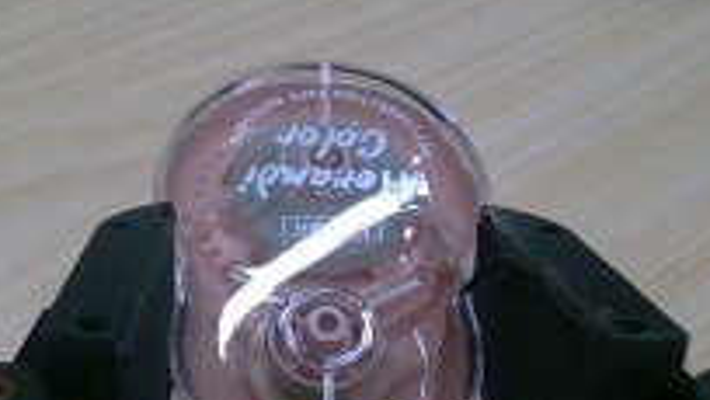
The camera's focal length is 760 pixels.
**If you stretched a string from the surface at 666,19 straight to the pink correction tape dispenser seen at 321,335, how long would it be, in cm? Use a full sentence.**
A string stretched from the surface at 666,19 to the pink correction tape dispenser seen at 321,335 would measure 19.8 cm.

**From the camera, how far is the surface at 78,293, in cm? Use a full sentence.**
Relative to the camera, the surface at 78,293 sits at a depth of 7.6 cm.

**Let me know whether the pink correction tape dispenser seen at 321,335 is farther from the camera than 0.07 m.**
yes

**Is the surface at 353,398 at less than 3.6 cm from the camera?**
no

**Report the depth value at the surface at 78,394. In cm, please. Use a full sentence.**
In camera coordinates, the surface at 78,394 has a depth of 7.0 cm.

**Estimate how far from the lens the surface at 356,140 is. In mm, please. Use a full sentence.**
The distance between the lens and the surface at 356,140 is 108 mm.

